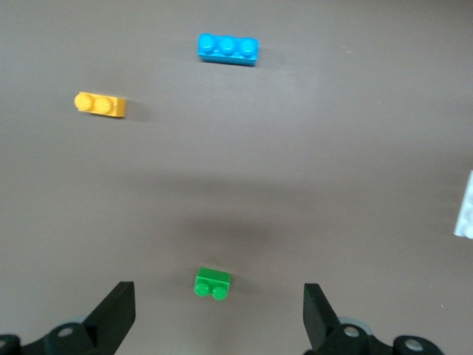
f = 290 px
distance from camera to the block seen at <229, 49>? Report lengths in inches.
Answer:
The block seen at <229, 49> sits about 17.3 inches away.
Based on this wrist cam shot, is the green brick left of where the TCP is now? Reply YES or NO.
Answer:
YES
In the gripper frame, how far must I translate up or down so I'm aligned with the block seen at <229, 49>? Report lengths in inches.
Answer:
Shift 9.4 inches up to line up.
